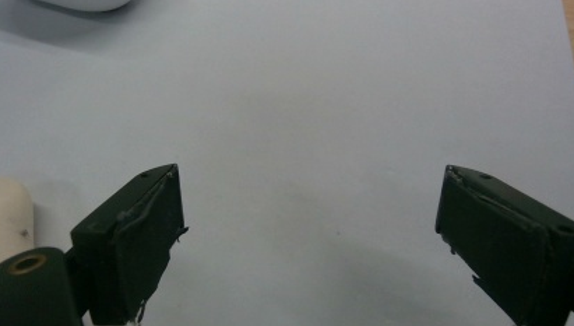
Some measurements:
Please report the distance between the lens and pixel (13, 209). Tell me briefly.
Approximately 12.2 cm.

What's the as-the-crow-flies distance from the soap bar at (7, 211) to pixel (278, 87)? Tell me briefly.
~14.3 cm

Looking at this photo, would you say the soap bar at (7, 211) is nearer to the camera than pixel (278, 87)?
Yes.

